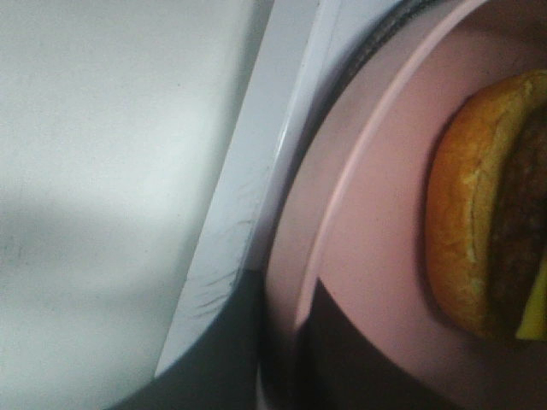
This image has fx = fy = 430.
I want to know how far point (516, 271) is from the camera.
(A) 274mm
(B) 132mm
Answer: B
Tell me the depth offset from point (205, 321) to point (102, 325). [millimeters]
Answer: 22mm
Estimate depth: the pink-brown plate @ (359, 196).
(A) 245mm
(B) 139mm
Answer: B
